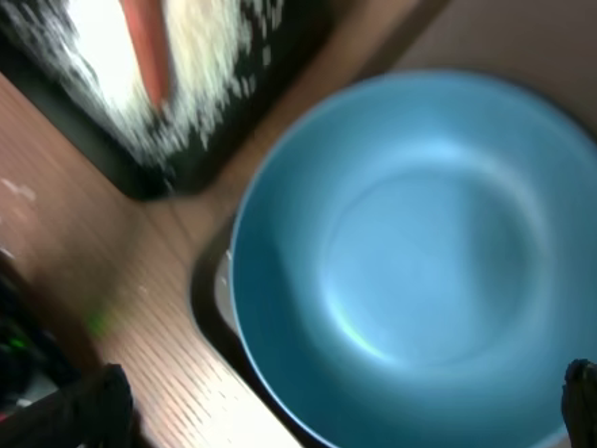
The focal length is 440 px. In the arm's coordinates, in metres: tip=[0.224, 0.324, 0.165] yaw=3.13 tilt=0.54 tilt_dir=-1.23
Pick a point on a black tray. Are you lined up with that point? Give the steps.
Black tray: at (146, 183)
Spot straight below the gripper: (397, 322)
Gap right in the picture ≈ -0.171 m
Gap up in the picture ≈ 0.090 m
Picture right, in the arm's axes = (cos(yaw), sin(yaw)) = (cos(3.13), sin(3.13)) = (-1.000, 0.012)
Picture up, in the arm's axes = (-sin(yaw), cos(yaw)) = (-0.012, -1.000)
Move = gap right * picture right + gap up * picture up = -0.171 * (-1.000, 0.012) + 0.090 * (-0.012, -1.000) = (0.170, -0.092) m
Goal = tip + move = (0.224, 0.324) + (0.170, -0.092) = (0.394, 0.232) m
Distance to move = sqrt(0.170^2 + (-0.092)^2) = 0.193 m
Lined up (within 0.02 m)? 0.193 >= 0.02, so no
